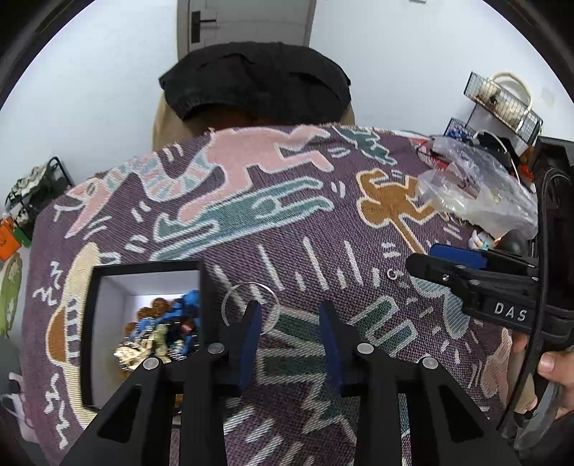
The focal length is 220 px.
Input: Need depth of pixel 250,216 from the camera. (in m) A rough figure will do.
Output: Estimated at 0.25 meters.
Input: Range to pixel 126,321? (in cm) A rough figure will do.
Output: The depth is 16 centimeters.
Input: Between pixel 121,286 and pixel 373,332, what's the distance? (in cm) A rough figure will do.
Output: I get 24 centimeters.
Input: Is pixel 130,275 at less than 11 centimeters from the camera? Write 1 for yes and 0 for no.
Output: 0
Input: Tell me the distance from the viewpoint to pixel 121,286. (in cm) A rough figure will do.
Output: 16 centimeters from the camera.
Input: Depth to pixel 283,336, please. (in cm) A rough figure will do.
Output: Estimated at 18 centimeters.
